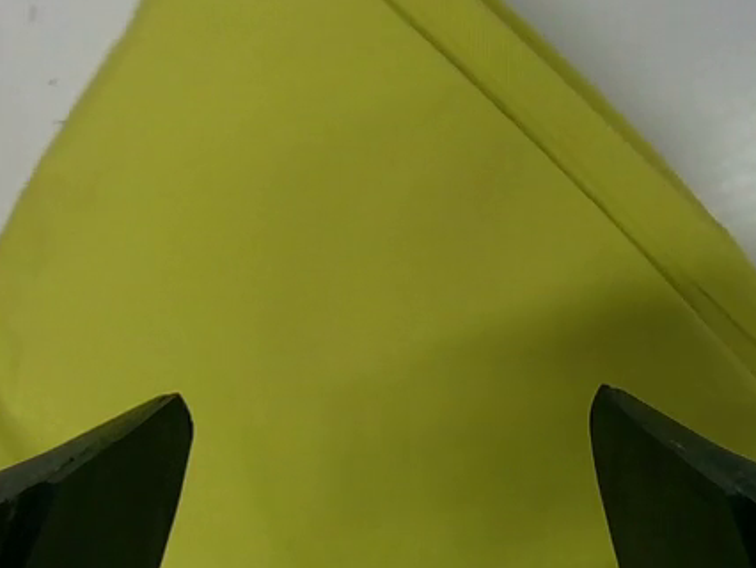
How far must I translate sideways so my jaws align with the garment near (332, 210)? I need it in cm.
2.0 centimetres left
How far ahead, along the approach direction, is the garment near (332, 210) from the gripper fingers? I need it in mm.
86 millimetres
